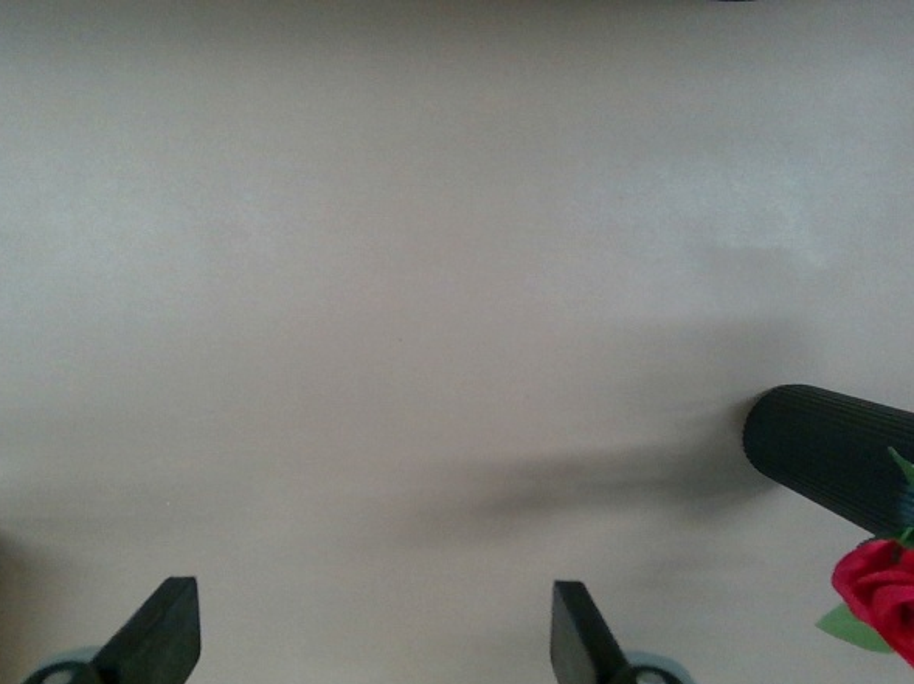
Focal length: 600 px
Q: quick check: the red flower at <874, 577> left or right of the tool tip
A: right
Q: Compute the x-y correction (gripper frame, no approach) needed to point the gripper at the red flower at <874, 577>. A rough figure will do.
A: right: 20 cm, down: 3 cm
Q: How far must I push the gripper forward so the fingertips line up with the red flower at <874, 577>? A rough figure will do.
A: 8 cm
